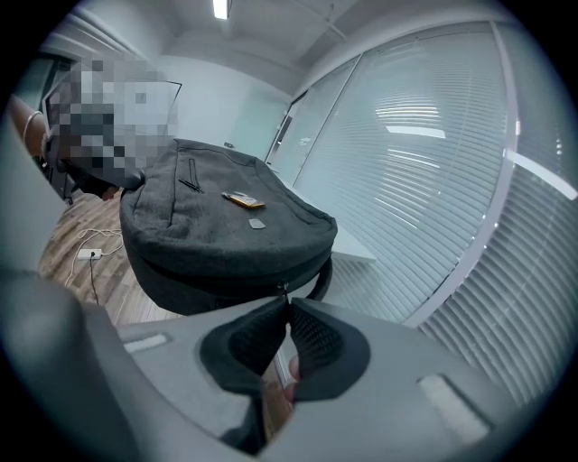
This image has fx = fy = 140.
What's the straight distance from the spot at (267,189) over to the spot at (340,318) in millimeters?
317
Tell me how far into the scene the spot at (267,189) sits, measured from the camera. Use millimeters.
332
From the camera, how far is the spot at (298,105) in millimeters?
2023
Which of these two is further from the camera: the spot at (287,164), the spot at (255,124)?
spot at (255,124)
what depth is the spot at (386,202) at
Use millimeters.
439
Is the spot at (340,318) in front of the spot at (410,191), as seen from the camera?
Yes.
